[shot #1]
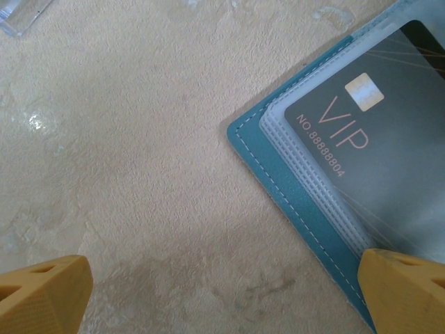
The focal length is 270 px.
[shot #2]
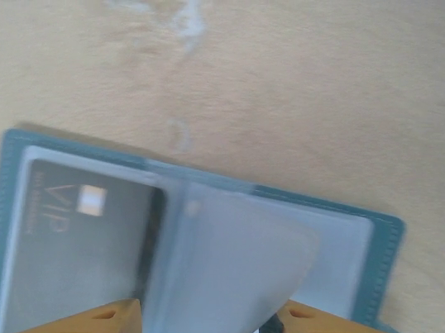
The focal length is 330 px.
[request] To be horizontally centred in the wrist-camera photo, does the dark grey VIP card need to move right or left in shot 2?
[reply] right
